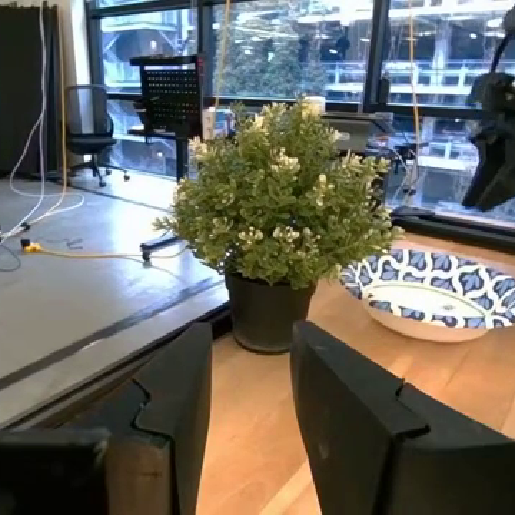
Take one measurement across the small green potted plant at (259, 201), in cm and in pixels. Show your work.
Actual size ≈ 15.1 cm
Edges: (197, 139), (335, 276)
Size in pixels = √((335 − 197)² + (276 − 139)²) = 194 px
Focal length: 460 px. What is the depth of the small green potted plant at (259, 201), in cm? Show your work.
Distance from the camera = focal length × actual size / size in pixels = 460 × 15.1 / 194 = 35.8 cm
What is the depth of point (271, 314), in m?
0.376
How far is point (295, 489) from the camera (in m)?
0.285
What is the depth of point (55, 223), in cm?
334.3
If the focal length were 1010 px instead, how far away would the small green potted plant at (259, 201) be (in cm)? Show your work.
Distance from the camera = focal length × actual size / size in pixels = 1010 × 15.1 / 194 = 78.6 cm
